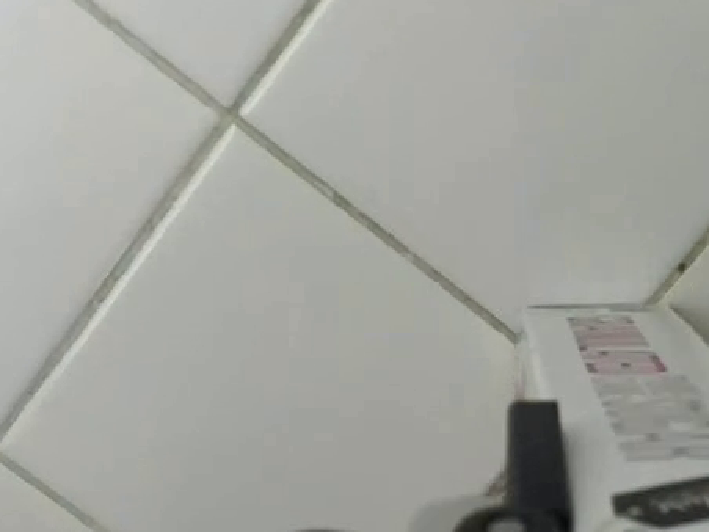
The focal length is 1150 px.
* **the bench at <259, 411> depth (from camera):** 301 millimetres
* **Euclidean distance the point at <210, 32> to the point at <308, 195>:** 45 millimetres
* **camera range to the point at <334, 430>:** 298 millimetres
